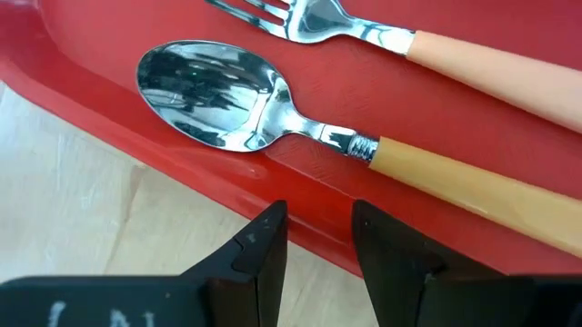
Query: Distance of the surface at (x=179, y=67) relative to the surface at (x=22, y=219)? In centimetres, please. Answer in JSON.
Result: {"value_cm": 13.5}
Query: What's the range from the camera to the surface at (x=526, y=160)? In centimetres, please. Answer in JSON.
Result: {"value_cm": 11.5}
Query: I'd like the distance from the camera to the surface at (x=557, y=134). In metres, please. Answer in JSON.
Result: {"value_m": 0.112}
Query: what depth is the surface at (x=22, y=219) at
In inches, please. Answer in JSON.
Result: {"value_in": 6.6}
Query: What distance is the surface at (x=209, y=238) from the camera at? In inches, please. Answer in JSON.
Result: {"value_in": 5.8}
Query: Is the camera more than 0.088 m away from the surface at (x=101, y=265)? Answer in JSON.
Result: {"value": true}
